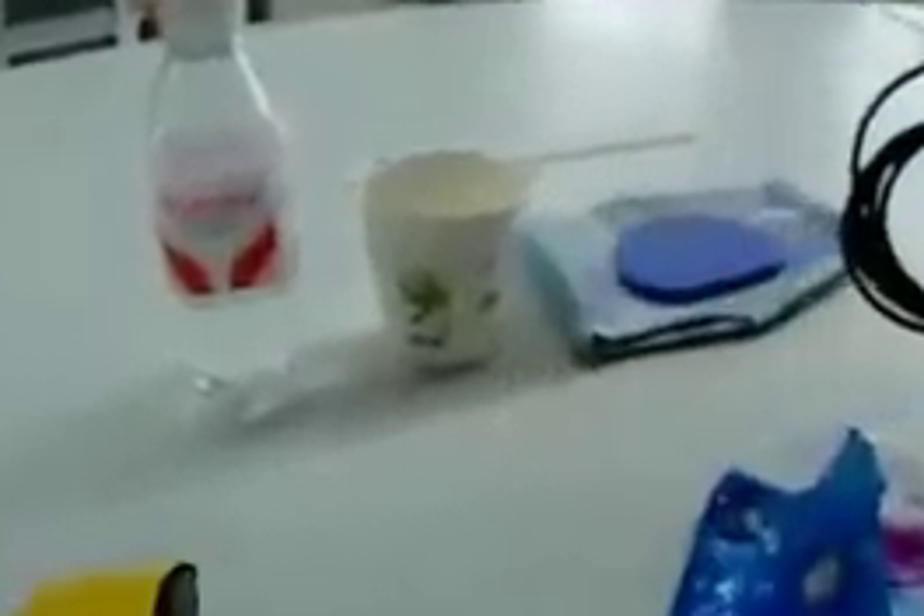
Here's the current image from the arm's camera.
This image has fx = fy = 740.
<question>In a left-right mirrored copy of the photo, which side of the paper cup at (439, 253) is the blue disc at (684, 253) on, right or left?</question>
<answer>Left</answer>
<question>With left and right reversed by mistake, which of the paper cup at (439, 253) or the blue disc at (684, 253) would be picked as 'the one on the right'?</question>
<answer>The paper cup</answer>
